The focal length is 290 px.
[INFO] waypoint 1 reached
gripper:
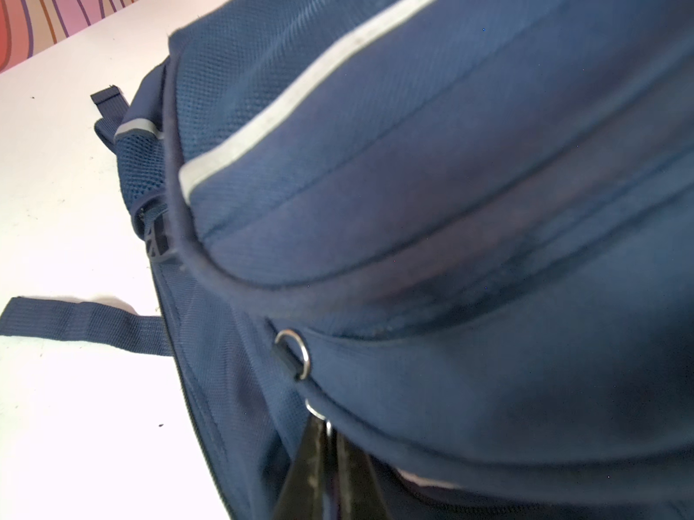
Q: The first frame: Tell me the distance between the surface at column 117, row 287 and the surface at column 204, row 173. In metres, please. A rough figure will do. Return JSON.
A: {"result_m": 0.17}
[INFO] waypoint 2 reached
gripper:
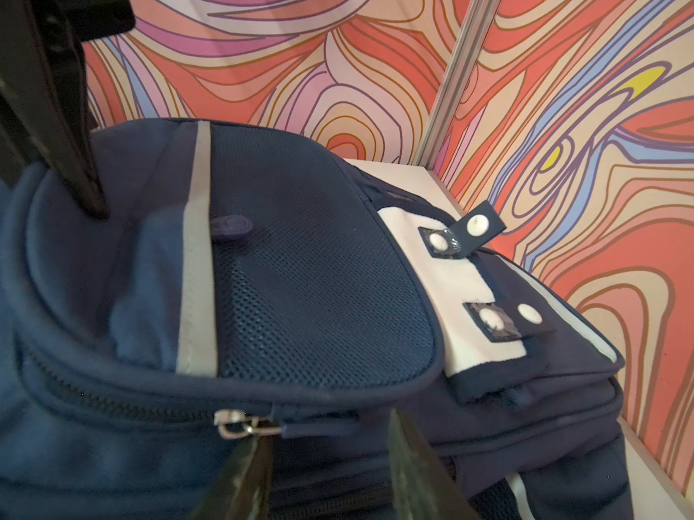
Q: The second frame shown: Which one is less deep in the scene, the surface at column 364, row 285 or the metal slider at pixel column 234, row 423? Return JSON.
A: {"result": "metal slider at pixel column 234, row 423"}
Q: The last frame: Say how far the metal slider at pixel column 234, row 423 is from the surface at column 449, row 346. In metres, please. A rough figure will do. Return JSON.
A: {"result_m": 0.11}
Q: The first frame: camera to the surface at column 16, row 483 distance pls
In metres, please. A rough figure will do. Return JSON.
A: {"result_m": 0.15}
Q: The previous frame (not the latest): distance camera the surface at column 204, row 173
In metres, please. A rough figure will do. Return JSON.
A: {"result_m": 0.08}
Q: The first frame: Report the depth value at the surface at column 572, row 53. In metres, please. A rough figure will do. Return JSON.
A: {"result_m": 0.07}
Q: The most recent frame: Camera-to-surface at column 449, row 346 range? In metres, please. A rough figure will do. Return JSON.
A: {"result_m": 0.15}
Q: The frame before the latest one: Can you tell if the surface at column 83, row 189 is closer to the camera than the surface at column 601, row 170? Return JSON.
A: {"result": false}
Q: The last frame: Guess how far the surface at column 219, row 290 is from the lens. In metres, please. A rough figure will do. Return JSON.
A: {"result_m": 0.10}
